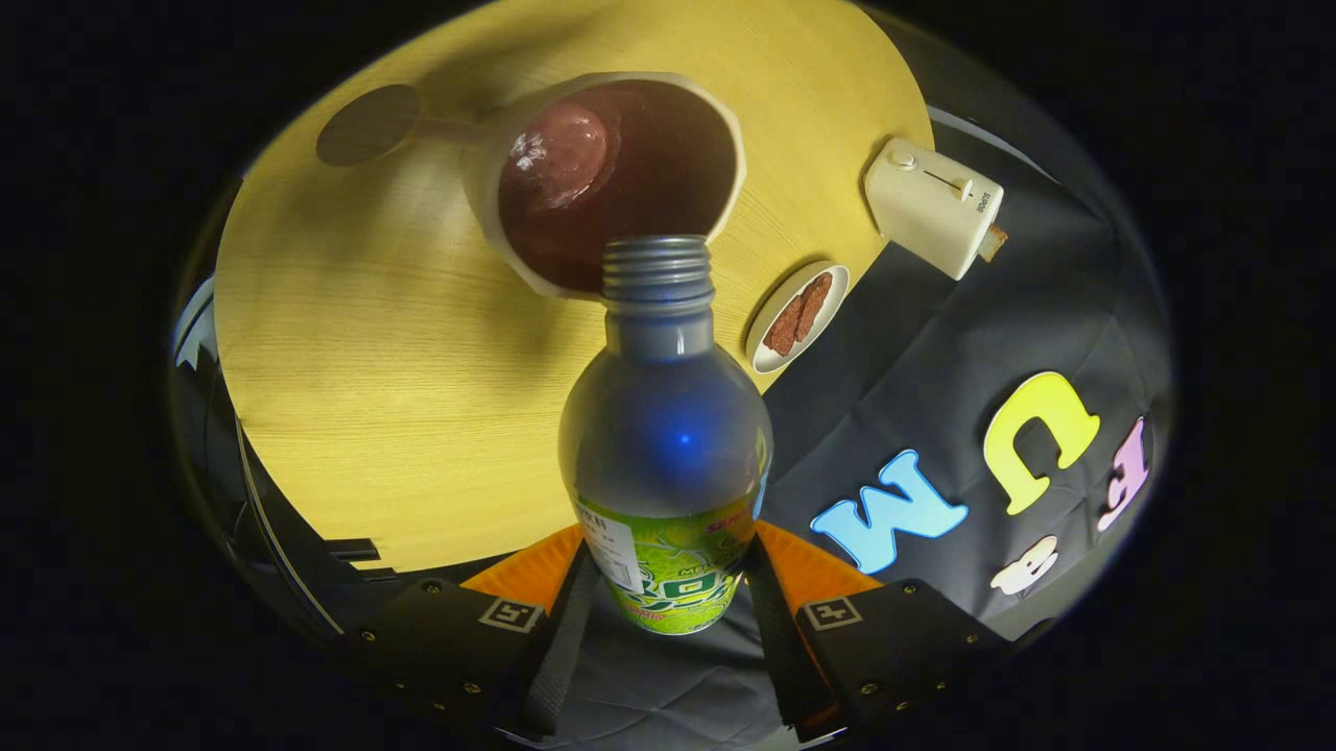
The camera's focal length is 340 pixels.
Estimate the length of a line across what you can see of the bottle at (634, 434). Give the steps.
Real size ≈ 5.8 cm
Edge pixels: (558, 434), (771, 434)
Size in pixels = 771 − 558 = 213 px
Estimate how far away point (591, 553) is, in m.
0.114
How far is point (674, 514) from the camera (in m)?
0.081
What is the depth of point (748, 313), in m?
0.387
